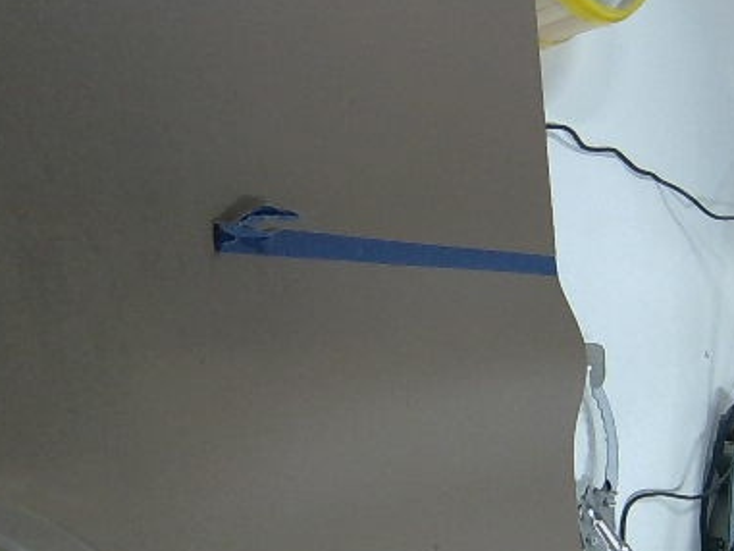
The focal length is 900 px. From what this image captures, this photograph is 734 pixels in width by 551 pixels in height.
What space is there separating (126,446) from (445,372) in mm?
163

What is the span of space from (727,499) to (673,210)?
0.875ft

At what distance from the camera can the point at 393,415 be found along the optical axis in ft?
1.161

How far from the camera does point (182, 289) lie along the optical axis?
11.14 inches

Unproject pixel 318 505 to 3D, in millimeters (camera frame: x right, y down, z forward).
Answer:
(-17, 82, 316)

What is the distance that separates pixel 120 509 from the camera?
254mm

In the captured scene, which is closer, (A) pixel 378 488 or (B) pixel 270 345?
(B) pixel 270 345

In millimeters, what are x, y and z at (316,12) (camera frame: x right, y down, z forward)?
(-20, -101, 351)

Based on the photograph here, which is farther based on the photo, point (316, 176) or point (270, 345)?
point (316, 176)

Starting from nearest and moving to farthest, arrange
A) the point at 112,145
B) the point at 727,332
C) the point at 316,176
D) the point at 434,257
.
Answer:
1. the point at 112,145
2. the point at 316,176
3. the point at 434,257
4. the point at 727,332

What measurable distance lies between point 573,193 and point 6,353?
21.89 inches

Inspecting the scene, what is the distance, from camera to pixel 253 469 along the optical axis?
295 mm

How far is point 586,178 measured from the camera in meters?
0.740

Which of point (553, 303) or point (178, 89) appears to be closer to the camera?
point (178, 89)

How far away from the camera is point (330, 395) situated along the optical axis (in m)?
0.328

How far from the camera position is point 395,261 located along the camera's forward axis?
36.7 centimetres

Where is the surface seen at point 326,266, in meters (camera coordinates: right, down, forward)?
(-0.015, -0.003, 0.336)

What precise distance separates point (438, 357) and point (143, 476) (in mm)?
155

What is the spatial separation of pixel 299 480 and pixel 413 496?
65 millimetres

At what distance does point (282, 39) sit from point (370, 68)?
0.050 m

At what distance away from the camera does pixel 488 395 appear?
0.404 meters

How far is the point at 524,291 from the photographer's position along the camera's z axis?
0.437 metres

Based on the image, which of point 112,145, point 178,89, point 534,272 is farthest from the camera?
point 534,272
